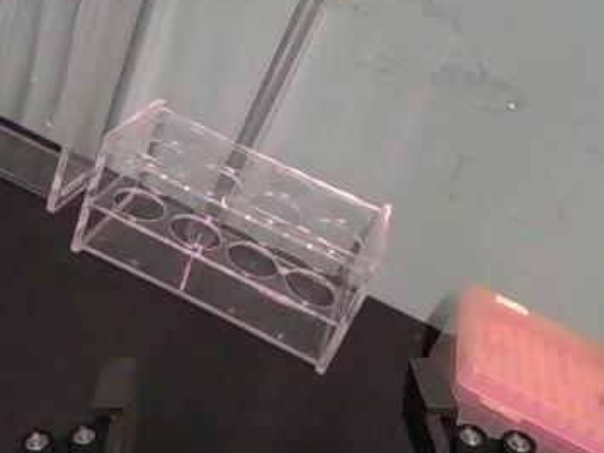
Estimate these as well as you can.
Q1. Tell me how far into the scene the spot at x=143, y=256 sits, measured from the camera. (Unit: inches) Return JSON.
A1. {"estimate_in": 14.9}

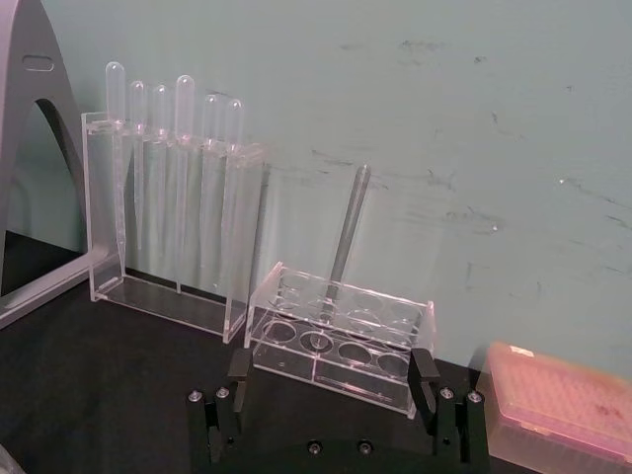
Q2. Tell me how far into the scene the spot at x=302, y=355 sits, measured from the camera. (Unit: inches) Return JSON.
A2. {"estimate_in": 14.3}

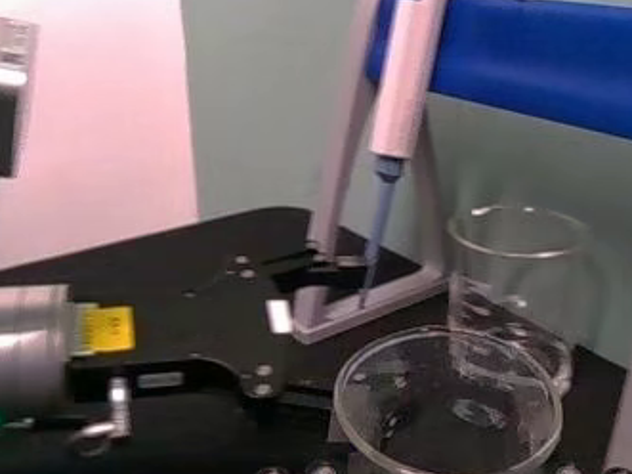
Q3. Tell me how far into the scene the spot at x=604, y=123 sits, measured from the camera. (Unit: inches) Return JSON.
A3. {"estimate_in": 15.3}

